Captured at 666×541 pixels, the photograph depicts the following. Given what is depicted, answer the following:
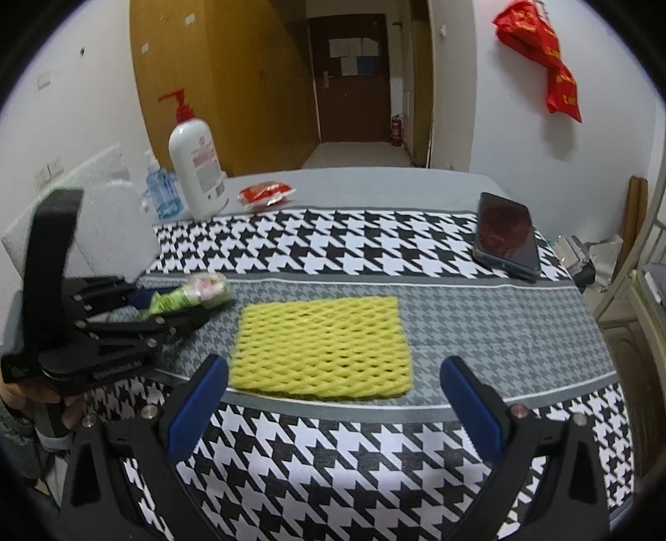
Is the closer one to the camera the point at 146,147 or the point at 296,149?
the point at 146,147

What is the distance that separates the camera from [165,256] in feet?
0.903

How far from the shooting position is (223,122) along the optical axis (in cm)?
111.2

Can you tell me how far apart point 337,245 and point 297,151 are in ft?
8.558

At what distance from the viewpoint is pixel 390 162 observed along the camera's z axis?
2.593 meters

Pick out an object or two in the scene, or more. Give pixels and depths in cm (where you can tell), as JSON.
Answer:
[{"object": "white pump bottle", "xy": [196, 171], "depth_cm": 28.0}, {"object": "blue bottle", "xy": [162, 192], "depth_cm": 33.6}, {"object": "red snack packet", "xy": [267, 194], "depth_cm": 31.2}, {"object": "yellow foam net", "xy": [323, 346]}, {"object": "phone", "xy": [506, 235], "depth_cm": 22.8}]

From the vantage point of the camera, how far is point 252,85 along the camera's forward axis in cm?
129.6

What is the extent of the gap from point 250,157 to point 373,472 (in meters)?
1.775

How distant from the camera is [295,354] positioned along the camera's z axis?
14.9cm

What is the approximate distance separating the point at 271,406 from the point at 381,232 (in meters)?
0.200

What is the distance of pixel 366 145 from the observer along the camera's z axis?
317.2 centimetres

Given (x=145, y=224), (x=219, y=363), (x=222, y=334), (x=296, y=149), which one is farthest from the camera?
(x=296, y=149)

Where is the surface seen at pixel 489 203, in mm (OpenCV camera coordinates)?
(204, -104, 278)

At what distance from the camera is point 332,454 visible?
4.68 inches

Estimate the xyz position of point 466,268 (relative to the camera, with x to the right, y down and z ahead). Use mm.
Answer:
(124, -14, 215)

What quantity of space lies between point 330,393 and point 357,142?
3.827m

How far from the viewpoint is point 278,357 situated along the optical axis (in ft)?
0.487

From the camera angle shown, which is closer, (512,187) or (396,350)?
(396,350)
